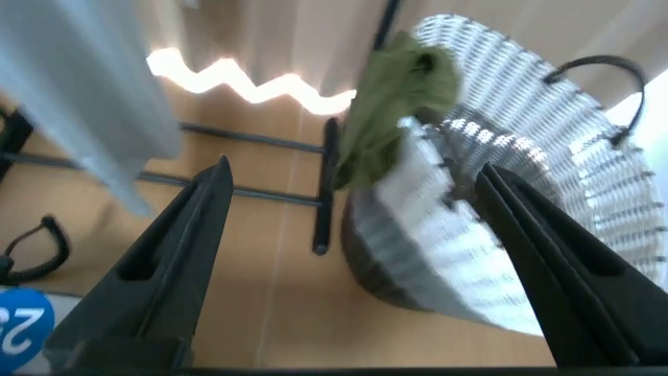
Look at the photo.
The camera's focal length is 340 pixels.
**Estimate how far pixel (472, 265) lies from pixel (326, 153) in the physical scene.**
0.47 m

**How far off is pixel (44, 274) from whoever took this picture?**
0.59 m

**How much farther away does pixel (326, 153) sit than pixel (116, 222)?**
0.15 m

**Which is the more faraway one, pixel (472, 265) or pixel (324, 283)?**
pixel (324, 283)

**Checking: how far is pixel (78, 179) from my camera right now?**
0.68 m

